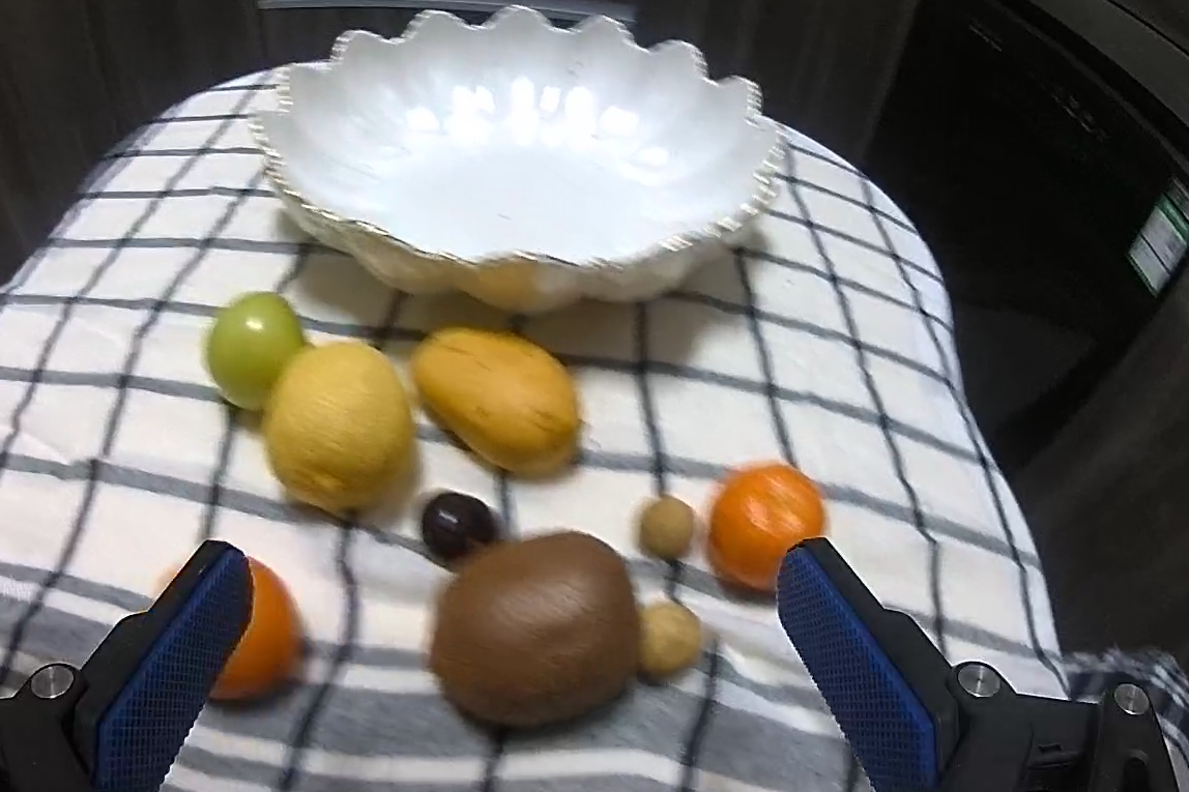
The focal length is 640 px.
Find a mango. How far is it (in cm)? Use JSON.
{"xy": [497, 414], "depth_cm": 22.9}
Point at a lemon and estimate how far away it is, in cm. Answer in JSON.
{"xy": [340, 440], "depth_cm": 19.8}
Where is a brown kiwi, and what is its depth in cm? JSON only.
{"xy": [533, 642], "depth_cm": 15.6}
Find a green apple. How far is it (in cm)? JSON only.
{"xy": [254, 347], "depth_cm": 23.1}
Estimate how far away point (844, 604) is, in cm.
8.3
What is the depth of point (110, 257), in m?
0.32
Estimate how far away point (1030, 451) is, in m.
0.45
